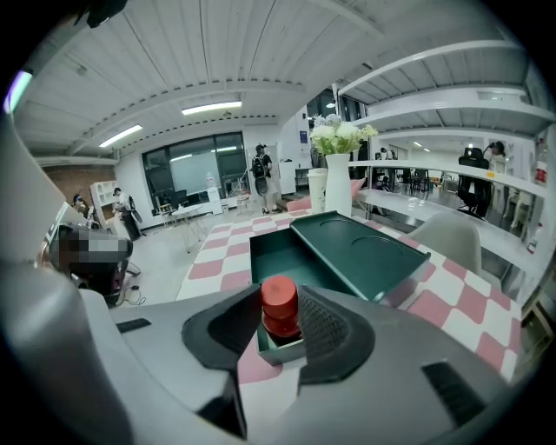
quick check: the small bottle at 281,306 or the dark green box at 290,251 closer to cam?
The small bottle.
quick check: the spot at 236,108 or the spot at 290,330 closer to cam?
The spot at 290,330.
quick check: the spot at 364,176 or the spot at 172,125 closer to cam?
The spot at 364,176.
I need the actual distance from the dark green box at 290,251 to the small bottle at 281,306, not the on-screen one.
About 22 cm.
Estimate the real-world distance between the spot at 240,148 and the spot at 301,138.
About 216 cm.
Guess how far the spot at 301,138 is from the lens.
About 423 cm.
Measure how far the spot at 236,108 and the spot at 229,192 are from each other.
About 256 cm.
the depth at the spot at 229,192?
About 419 cm.
